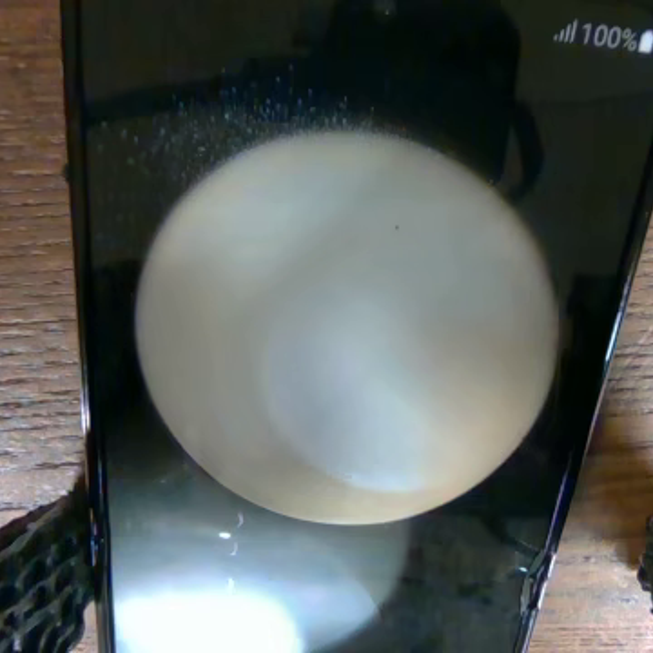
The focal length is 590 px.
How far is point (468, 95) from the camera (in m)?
0.074
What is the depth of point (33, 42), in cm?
7.3
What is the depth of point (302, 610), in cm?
10.0
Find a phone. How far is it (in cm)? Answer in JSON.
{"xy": [532, 84], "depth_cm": 7.4}
